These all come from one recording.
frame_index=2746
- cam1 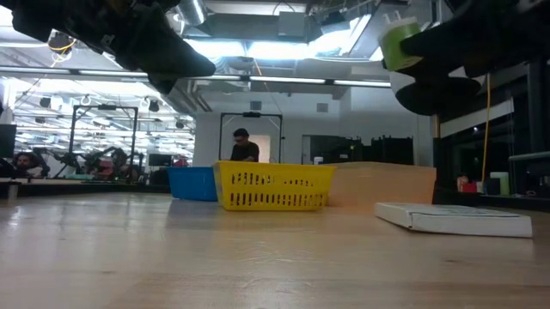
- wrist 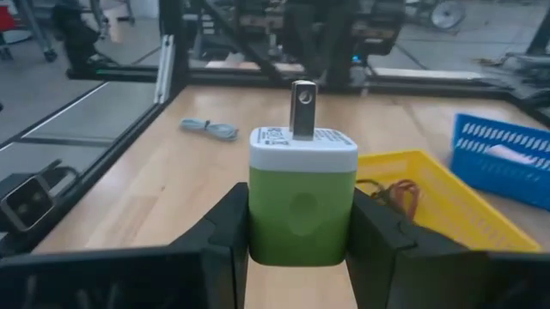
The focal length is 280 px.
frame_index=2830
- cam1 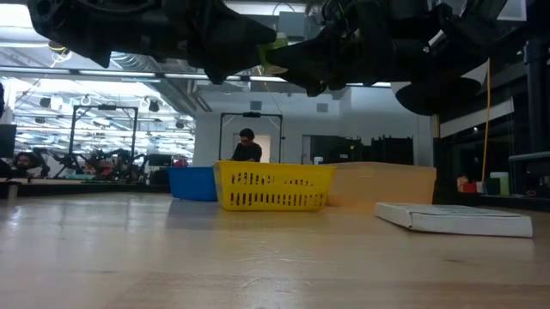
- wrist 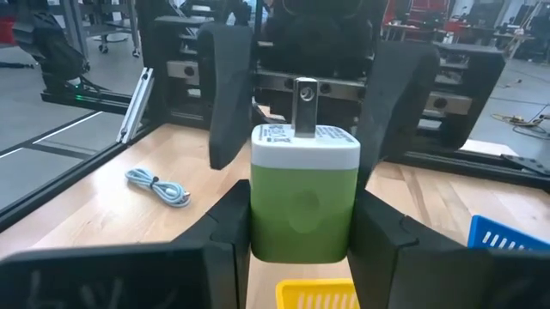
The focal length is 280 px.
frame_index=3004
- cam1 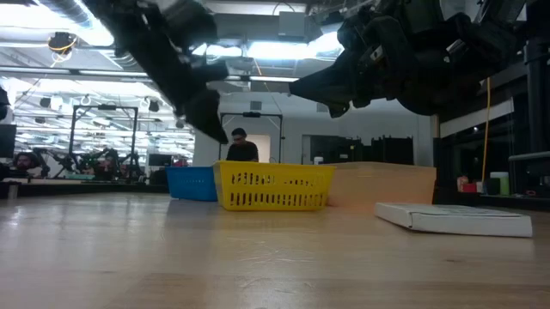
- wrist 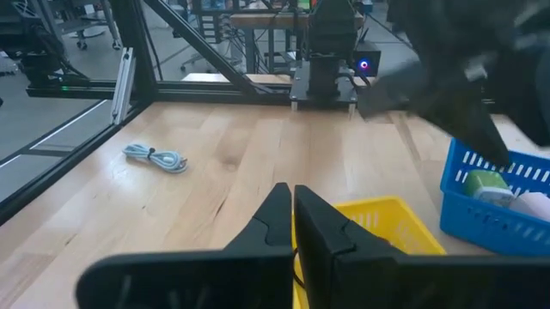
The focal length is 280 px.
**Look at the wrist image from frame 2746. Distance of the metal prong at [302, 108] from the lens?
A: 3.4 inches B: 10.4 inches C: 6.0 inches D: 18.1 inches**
A

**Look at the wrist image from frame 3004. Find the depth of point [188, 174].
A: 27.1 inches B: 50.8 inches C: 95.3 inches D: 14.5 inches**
D

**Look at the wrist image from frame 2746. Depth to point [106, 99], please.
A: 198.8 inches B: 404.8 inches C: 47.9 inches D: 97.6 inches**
D

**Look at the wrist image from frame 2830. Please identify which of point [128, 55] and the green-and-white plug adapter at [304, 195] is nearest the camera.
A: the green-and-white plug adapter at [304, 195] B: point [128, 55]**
A

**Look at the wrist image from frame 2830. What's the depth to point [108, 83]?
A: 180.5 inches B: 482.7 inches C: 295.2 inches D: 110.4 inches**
D

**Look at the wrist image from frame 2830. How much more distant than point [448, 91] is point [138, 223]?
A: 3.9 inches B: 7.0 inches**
B

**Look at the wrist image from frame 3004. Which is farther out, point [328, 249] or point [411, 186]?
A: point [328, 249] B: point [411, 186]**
B

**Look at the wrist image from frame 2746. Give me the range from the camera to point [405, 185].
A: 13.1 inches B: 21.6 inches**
A

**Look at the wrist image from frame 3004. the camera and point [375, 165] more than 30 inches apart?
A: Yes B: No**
B

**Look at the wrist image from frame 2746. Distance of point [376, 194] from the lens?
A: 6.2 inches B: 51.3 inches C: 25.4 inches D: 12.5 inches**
D

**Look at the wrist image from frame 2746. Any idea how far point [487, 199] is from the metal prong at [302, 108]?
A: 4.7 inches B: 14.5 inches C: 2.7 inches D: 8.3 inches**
B

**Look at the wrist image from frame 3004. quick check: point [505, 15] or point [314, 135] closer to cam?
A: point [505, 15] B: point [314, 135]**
A

